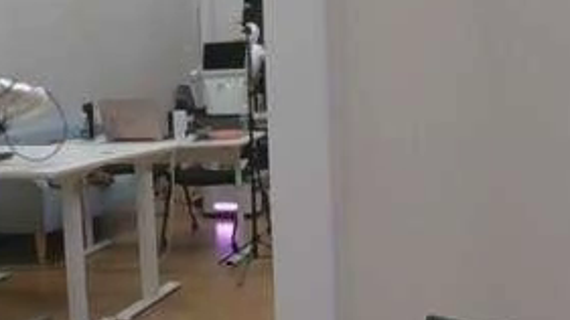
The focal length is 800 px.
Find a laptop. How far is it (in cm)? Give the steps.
Location: (126, 118)
Endpoints: (102, 120), (163, 120)
Size in pixels = 163 - 102 = 61 px
True size ≈ 33.9 cm
Depth = focal length · true size / size in pixels = 800 · 33.9 / 61 = 444.6 cm
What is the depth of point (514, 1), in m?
0.613
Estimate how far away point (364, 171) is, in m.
0.671
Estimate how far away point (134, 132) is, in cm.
444.6
